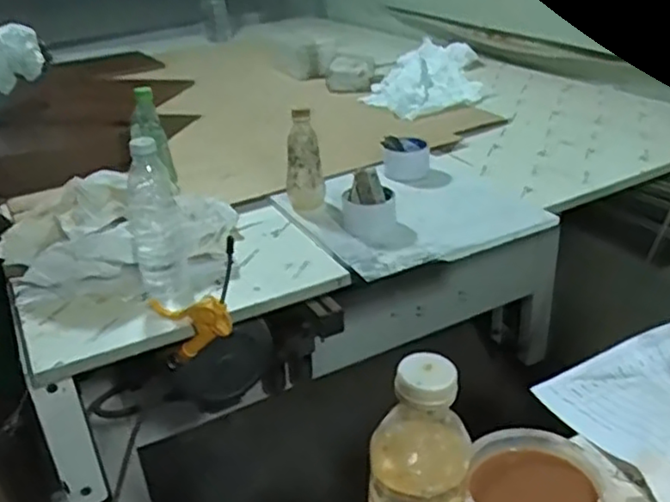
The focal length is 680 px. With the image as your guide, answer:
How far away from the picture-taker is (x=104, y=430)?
1.305m

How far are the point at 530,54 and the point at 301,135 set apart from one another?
1080mm

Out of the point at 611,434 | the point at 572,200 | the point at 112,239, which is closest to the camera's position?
the point at 611,434

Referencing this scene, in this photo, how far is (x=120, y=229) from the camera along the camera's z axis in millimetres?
932

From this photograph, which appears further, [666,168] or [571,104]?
[571,104]

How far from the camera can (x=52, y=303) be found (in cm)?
92.5

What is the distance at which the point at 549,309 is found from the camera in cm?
184.8

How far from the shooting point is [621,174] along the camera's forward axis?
120.1cm

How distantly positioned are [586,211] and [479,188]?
0.607 metres

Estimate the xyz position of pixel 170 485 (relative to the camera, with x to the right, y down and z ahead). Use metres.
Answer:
(-0.378, 0.539, 1.556)

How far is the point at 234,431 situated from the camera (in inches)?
63.86

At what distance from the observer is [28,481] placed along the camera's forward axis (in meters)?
1.597

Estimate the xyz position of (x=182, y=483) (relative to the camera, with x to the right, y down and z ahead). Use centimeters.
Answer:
(-35.4, 54.1, 157.4)

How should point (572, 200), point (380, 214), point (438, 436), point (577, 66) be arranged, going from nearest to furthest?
point (438, 436) → point (380, 214) → point (572, 200) → point (577, 66)

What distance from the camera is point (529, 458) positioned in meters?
0.625

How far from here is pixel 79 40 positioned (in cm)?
247.5

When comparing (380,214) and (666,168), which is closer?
(380,214)

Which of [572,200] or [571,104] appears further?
[571,104]

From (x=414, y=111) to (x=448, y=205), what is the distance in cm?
51.9

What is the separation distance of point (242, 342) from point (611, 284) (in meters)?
1.061

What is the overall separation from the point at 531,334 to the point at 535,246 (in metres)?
0.276

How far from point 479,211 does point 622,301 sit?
753 millimetres

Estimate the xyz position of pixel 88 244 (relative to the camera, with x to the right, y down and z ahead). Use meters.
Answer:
(-0.344, -0.009, 0.943)
